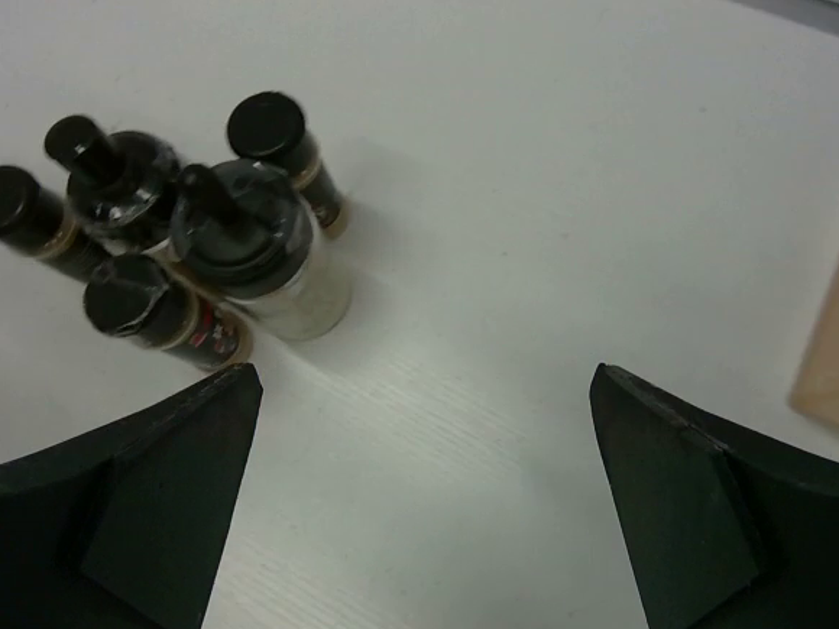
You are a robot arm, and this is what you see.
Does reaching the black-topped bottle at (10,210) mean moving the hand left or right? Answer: Left, judging by the image.
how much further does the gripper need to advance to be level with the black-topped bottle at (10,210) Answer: About 0.130 meters along the axis.
